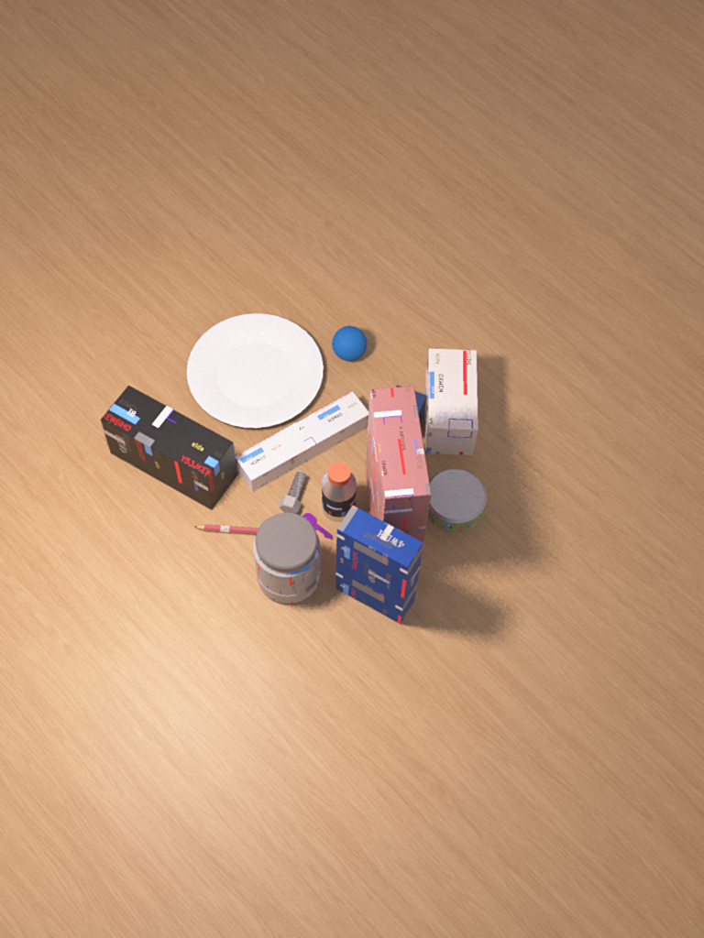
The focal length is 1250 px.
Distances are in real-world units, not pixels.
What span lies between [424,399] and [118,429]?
1.391 ft

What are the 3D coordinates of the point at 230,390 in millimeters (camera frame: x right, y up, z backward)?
(-176, 114, -1818)

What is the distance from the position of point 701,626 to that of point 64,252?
1.09 metres

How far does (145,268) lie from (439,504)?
60.6cm

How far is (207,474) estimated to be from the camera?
1.65 meters

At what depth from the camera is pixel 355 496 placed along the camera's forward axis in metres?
1.69

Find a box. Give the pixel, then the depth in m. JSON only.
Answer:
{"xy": [397, 462], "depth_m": 1.522}

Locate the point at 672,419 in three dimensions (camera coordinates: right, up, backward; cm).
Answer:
(46.3, 7.2, -181.3)

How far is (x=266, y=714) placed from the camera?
159.1 centimetres

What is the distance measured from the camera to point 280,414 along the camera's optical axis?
5.866 feet

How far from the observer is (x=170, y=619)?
165.1cm

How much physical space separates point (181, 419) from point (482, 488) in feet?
1.37

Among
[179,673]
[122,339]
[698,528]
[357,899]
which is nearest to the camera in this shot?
[357,899]

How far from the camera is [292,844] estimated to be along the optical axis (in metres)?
1.51

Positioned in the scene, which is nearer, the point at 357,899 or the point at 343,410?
the point at 357,899

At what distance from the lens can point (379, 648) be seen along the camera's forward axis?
5.369ft

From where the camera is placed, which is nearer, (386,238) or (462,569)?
(462,569)

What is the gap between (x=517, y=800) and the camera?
154.5 centimetres
